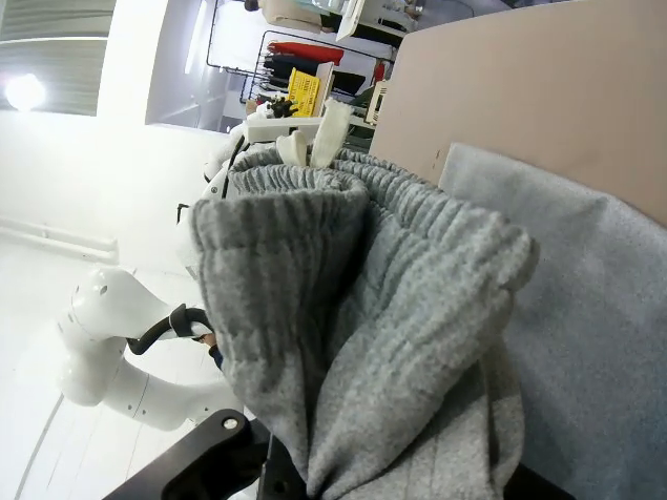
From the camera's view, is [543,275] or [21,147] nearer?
[543,275]

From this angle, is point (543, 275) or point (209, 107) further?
point (209, 107)

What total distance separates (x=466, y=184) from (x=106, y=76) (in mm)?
4426

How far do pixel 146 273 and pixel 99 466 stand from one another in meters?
2.552

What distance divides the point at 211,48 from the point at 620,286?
16.109 feet

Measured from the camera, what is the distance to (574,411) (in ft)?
0.517

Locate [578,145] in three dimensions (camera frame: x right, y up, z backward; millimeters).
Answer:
(149, 65, -192)

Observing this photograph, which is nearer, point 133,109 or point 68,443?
point 68,443

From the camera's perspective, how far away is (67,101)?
3.662 meters

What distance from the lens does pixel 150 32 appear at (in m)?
3.218

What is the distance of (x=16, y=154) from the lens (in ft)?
11.611

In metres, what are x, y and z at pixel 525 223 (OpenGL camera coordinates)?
(0.129, 0.019, -0.233)

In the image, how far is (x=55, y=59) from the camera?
3.445 meters

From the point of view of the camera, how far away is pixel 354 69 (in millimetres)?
4055

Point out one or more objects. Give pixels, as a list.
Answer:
- folded waistband [346, 303]

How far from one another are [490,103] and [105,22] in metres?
5.050

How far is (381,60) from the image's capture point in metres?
3.851

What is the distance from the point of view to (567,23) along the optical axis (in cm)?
19.9
